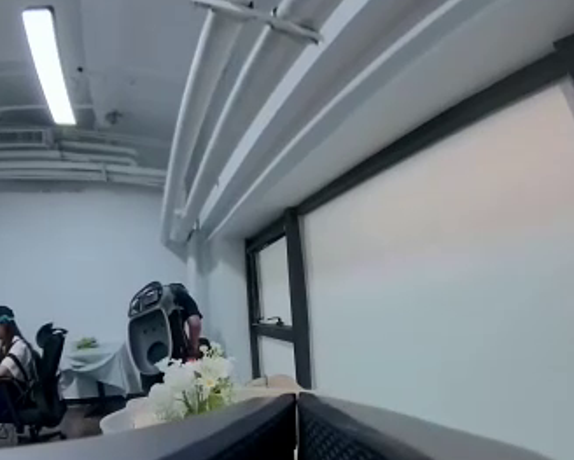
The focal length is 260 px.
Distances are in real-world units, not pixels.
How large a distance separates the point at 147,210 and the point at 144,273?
0.779m

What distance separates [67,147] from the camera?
2.423 meters

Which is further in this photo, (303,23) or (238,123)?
(238,123)

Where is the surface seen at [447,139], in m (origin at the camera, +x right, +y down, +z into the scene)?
(0.604, -0.363, 0.905)

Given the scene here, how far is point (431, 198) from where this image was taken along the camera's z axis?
0.955m

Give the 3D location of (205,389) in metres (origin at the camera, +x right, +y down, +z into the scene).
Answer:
(-0.123, 0.232, 0.341)

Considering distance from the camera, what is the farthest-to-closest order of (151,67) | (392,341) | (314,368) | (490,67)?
(151,67), (314,368), (392,341), (490,67)

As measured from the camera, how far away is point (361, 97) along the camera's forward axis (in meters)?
0.860

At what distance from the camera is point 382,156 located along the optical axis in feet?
3.687

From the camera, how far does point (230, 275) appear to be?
7.850 feet

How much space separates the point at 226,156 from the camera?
57.65 inches

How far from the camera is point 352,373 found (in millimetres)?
1236

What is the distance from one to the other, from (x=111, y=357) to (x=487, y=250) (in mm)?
2898

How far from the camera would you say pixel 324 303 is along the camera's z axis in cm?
150.7

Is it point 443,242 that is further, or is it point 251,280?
point 251,280

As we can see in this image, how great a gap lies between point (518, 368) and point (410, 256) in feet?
1.887

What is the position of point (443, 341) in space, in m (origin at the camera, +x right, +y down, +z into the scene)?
(0.584, 0.406, 0.833)

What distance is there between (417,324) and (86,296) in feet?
10.249

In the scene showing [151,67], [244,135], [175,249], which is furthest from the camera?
[175,249]

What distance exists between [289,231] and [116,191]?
8.093 feet

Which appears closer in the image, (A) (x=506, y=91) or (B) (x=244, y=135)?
(A) (x=506, y=91)

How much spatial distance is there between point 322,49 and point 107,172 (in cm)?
275.6

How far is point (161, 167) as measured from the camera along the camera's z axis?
300.4 cm
